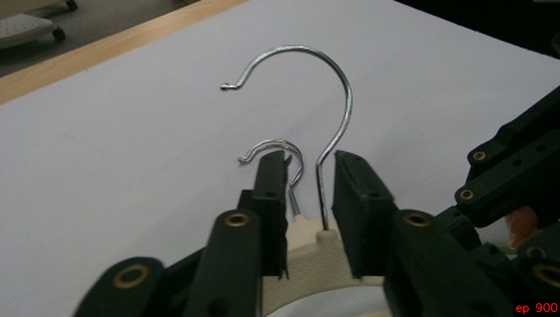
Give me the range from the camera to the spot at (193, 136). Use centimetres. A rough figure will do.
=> roughly 26 centimeters
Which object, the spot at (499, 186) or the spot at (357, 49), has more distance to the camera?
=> the spot at (357, 49)
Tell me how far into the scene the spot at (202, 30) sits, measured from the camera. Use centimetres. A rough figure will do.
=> roughly 37 centimeters
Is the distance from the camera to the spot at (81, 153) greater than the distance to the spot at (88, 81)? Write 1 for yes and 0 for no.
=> 0
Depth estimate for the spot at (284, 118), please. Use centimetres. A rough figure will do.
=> roughly 28 centimeters
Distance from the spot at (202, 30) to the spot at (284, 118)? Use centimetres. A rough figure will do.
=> roughly 19 centimeters
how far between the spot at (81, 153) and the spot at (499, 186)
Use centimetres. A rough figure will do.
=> roughly 30 centimeters
